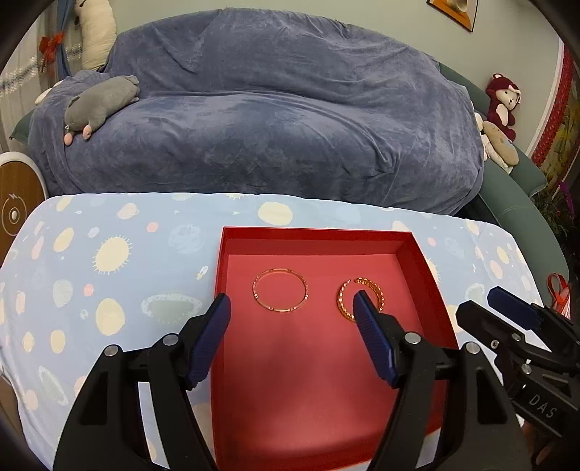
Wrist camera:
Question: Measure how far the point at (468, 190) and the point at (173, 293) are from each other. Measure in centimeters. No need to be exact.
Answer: 124 cm

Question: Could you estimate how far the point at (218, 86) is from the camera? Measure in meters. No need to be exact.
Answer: 0.85 m

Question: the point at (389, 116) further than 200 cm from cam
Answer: no

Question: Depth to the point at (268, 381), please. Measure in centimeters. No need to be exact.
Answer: 18 cm

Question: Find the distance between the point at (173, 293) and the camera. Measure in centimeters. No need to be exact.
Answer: 22 cm

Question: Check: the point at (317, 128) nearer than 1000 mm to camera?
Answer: yes

